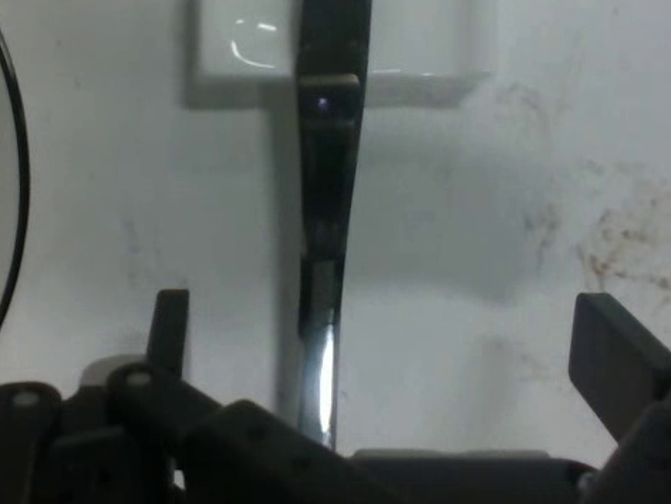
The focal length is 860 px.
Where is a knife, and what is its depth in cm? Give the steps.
Pixel: (331, 63)
Edges: (299, 130), (359, 134)
Apparent span = sqrt((359 - 299)^2 + (134 - 130)^2) = 60 px
True span ≈ 1.4 cm
Depth = focal length * true span / apparent span = 860 * 1.4 / 60 = 20.1 cm
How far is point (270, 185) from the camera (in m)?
0.214
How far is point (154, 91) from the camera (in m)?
0.215
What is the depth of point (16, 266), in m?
0.199
